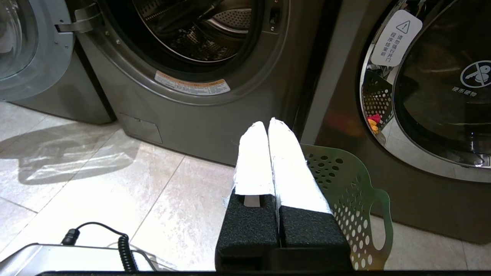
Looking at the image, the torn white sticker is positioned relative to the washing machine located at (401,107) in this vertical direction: up.
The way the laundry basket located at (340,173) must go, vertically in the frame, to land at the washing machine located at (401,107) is up.
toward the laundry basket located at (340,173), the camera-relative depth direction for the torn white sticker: farther
